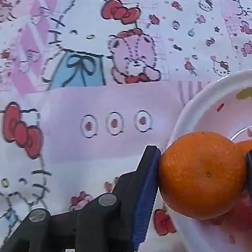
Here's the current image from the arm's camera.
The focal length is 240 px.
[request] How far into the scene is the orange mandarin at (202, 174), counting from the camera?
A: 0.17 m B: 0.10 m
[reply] B
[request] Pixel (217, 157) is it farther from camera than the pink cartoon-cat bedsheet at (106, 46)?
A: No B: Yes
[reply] A
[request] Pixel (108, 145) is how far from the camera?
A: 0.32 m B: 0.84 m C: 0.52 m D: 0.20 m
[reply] D
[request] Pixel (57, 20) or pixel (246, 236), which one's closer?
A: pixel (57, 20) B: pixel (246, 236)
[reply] B
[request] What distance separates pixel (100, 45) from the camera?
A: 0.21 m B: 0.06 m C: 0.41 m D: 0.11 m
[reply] A
